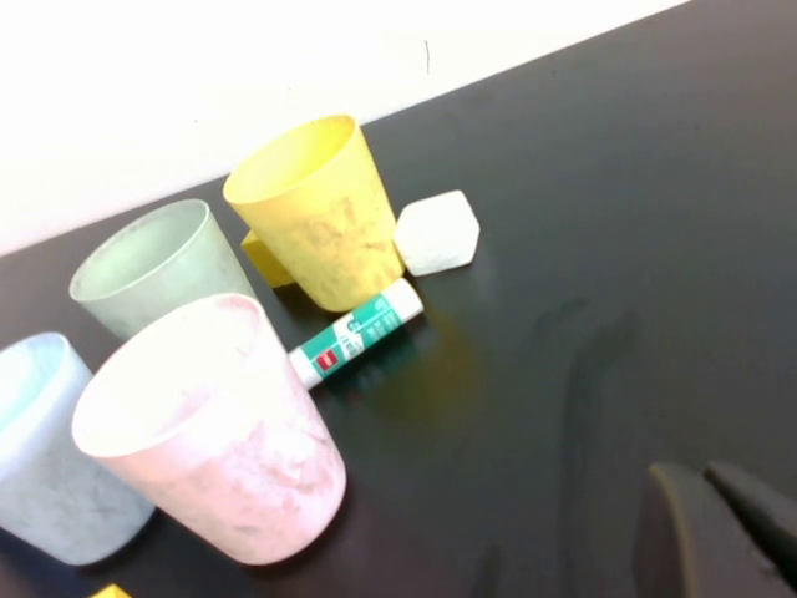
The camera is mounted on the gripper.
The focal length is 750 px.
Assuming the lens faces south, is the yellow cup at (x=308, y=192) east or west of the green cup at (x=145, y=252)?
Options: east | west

west

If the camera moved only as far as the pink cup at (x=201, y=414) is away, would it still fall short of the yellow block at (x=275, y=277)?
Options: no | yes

yes

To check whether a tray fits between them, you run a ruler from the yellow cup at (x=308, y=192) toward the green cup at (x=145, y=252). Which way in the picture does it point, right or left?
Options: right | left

left

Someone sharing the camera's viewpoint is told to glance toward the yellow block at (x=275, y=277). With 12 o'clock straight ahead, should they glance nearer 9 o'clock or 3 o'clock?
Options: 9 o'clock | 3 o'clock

9 o'clock

